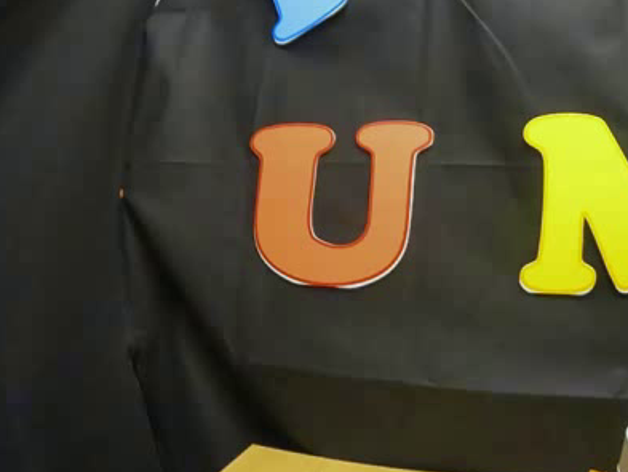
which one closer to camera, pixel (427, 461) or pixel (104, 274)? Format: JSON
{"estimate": "pixel (427, 461)"}
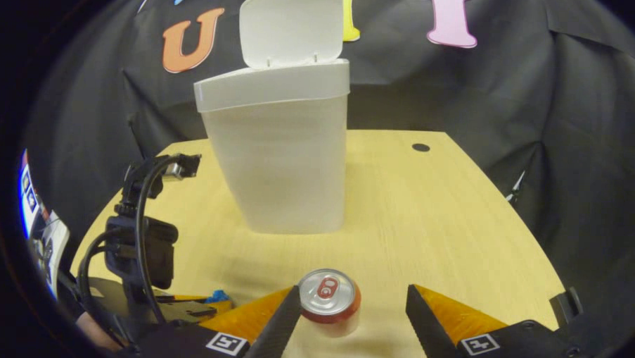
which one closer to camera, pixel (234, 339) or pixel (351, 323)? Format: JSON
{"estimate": "pixel (234, 339)"}
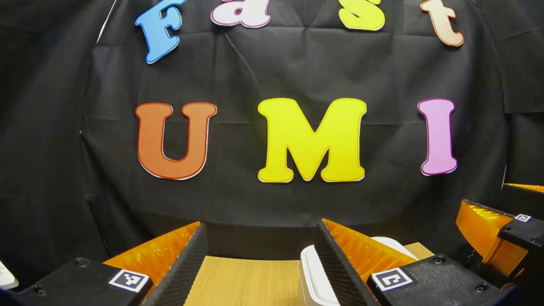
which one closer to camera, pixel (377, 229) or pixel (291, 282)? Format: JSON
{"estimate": "pixel (291, 282)"}
